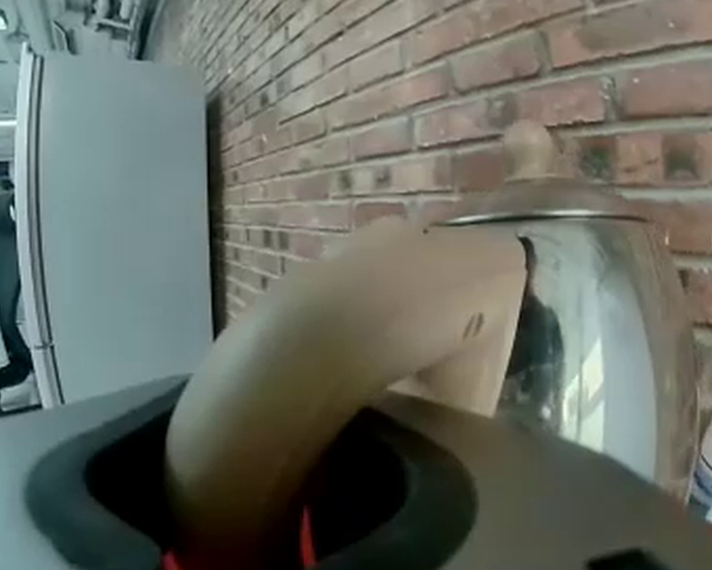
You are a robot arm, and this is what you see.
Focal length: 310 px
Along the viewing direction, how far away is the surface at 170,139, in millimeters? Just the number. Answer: 719
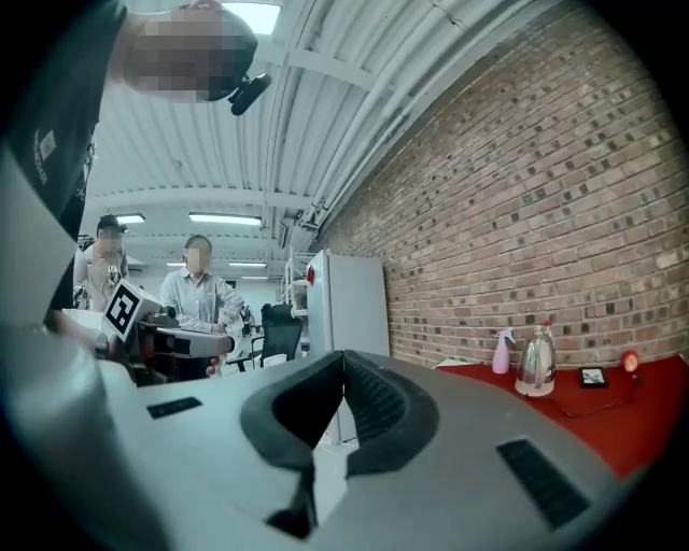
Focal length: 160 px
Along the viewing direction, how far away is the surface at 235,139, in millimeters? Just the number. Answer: 1272
